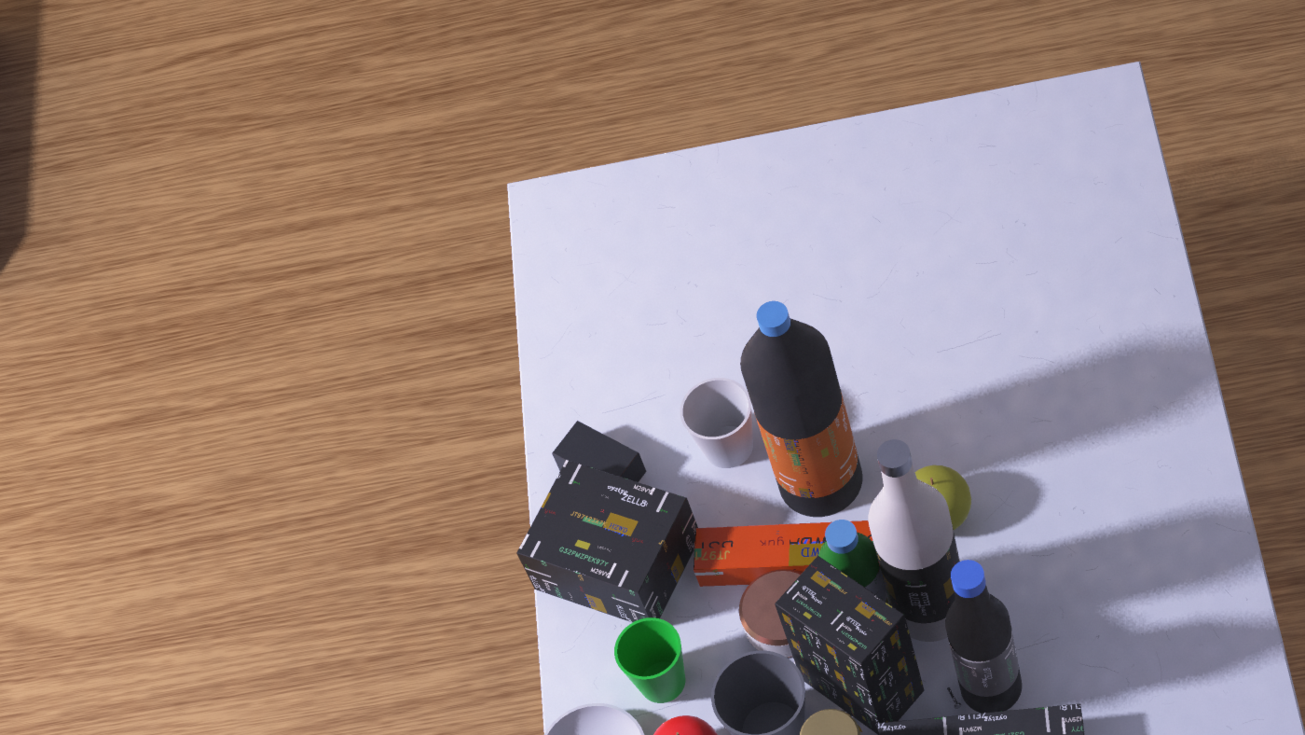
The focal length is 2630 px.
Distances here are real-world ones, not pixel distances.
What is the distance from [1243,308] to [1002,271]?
81.6 centimetres

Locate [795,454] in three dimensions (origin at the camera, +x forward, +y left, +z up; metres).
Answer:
(2.598, -0.141, -0.086)

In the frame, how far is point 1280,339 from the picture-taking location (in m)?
3.483

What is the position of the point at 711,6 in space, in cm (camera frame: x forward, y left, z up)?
(399.4, -9.0, 54.7)

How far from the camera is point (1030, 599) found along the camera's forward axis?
2.603 metres

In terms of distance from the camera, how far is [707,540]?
2669mm

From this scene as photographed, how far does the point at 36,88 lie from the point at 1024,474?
2.101 metres

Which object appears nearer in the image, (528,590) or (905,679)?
(905,679)

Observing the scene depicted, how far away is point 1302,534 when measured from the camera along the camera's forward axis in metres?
3.323

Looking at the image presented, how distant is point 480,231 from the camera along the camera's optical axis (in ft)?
12.629

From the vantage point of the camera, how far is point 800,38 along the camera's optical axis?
3.925 metres

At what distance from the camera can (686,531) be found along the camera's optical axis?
8.776 feet

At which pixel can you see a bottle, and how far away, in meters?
[913,544], 2.441 meters

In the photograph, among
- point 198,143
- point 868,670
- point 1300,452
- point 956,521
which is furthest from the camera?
point 198,143

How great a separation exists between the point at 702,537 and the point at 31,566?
137.5 centimetres

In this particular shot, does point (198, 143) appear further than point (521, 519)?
Yes

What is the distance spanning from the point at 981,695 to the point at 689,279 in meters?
0.624

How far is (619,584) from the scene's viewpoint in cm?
261.2
